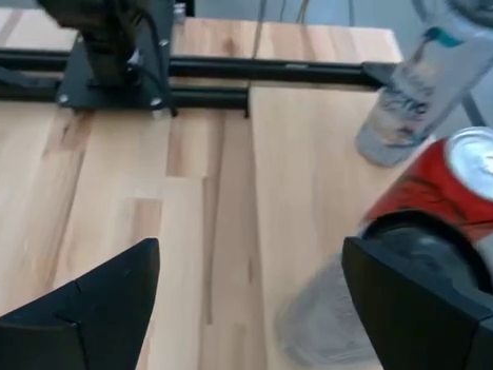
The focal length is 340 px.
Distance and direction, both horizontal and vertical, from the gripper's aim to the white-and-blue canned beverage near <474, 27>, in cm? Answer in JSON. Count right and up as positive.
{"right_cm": 15.0, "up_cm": 7.8}
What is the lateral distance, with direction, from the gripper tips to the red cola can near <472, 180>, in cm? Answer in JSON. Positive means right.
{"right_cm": 13.2}
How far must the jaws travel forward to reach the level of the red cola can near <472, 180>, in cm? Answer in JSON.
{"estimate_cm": 9.0}
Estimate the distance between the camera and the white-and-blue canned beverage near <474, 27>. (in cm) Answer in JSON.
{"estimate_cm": 21.8}
